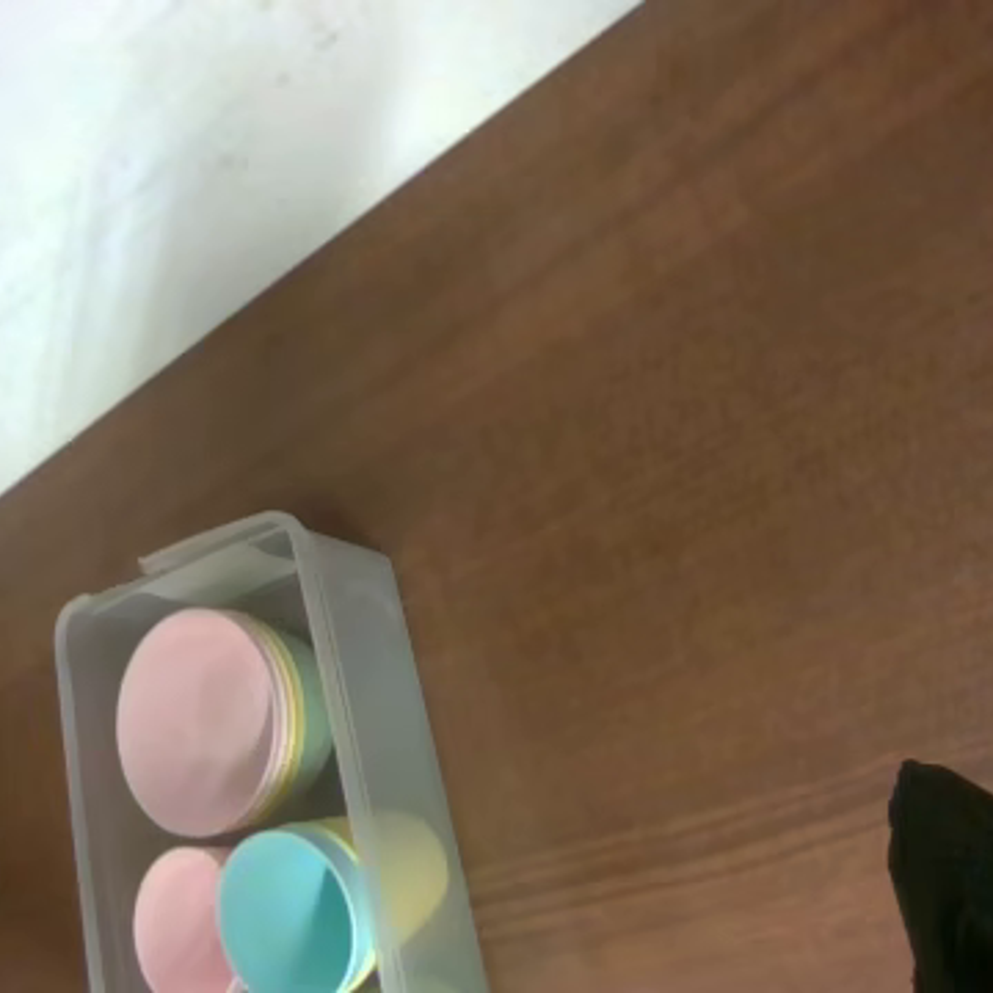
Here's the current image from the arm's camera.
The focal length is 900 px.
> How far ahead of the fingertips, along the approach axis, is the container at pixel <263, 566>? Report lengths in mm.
Approximately 362 millimetres.
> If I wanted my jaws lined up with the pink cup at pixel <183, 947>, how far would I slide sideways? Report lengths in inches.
4.7 inches left to line up with the pink cup at pixel <183, 947>.
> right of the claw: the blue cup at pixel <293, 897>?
No.
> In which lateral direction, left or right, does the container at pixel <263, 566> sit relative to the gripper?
Left, I think.
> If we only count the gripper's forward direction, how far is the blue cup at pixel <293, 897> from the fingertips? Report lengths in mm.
215 millimetres from the fingertips.
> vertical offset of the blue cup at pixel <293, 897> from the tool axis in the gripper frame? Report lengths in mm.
The gripper's vertical error to the blue cup at pixel <293, 897>, expressed in its own frame, is 258 millimetres down.
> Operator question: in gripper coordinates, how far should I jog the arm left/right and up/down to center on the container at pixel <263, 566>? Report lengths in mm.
To line the gripper up with the container at pixel <263, 566> in its own frame, it should move 87 millimetres left and 172 millimetres down.
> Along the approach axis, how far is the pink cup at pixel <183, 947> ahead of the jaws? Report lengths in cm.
About 23.7 centimetres along the axis.
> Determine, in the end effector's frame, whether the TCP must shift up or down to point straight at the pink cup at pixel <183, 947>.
For pointing at the pink cup at pixel <183, 947>, the required vertical shift in the tool frame is down.
